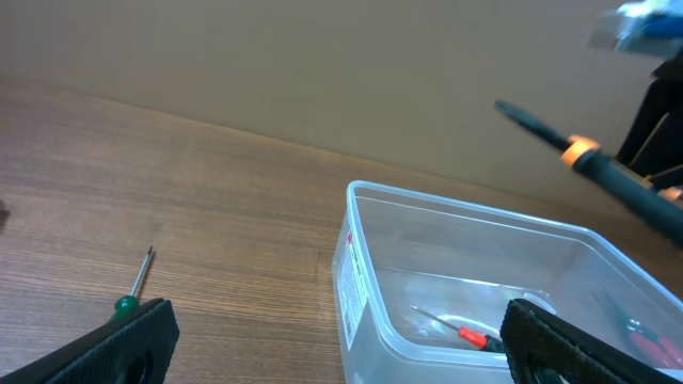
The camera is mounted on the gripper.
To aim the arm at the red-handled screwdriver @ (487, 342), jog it 0.140 m right and 0.203 m down.
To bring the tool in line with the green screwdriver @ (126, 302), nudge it left.
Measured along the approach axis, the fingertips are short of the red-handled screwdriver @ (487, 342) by 0.164 m.
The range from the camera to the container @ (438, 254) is 0.389 m.
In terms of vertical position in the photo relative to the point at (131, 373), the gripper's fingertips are further up.
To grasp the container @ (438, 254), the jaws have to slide right.
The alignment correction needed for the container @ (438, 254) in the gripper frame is 0.107 m right and 0.161 m down.
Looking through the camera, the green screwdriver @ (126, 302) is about 0.256 m away.
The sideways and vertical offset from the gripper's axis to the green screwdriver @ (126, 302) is 0.160 m left and 0.113 m down.
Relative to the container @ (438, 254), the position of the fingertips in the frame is lower.
